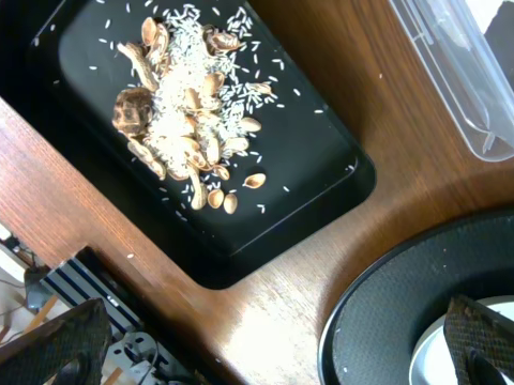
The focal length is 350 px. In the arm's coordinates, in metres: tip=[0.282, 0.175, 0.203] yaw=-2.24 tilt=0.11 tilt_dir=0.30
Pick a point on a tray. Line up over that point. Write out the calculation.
Tray: pixel (33, 59)
Spot straight below the gripper: (303, 138)
Error right in the picture ~ -0.225 m
Error up in the picture ~ 0.059 m
Picture right, in the arm's axes = (cos(yaw), sin(yaw)) = (cos(-2.24), sin(-2.24)) = (-0.620, -0.784)
Picture up, in the arm's axes = (-sin(yaw), cos(yaw)) = (0.784, -0.620)
Move = error right * picture right + error up * picture up = -0.225 * (-0.620, -0.784) + 0.059 * (0.784, -0.620) = (0.186, 0.140) m
Goal = tip + move = (0.282, 0.175) + (0.186, 0.140) = (0.468, 0.315) m
Length of the move = sqrt(0.186**2 + 0.140**2) = 0.233 m
Lined up already (within 0.02 m)? 0.233 >= 0.02, so no
